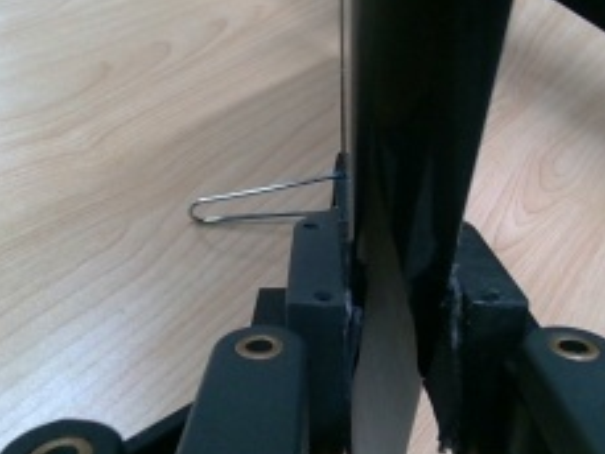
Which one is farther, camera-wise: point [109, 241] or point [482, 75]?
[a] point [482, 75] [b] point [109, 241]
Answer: b
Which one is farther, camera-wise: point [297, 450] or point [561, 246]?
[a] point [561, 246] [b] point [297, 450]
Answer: a
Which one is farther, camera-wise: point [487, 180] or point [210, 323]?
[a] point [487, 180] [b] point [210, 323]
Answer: a
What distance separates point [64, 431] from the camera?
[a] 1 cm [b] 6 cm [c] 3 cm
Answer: b
